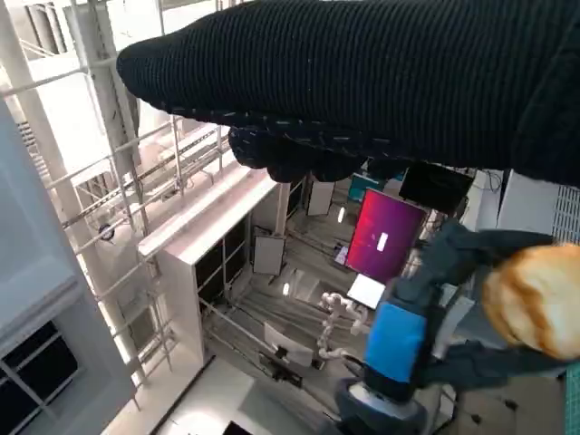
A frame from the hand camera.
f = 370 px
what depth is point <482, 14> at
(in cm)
12.3 cm
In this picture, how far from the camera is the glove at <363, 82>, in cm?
14.0 cm
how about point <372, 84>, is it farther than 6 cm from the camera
yep
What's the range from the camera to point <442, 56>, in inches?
5.1 in
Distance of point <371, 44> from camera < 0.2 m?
yep
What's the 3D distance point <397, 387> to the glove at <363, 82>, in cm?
21.9 cm
